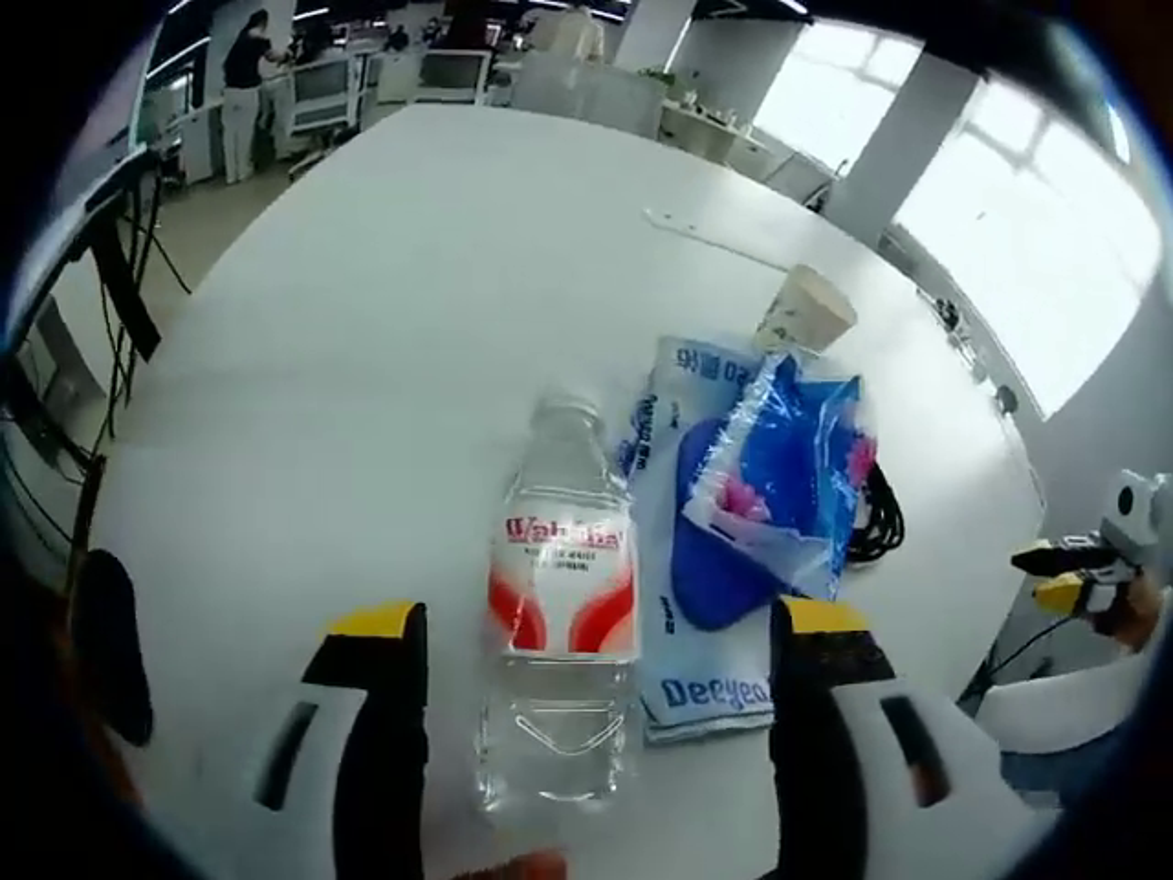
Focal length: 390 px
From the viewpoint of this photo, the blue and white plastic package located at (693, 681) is 134 mm away.
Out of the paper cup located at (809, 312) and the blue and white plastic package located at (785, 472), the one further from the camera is the paper cup.
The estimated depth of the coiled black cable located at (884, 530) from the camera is 220 mm.
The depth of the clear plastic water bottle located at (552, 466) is 139 mm.
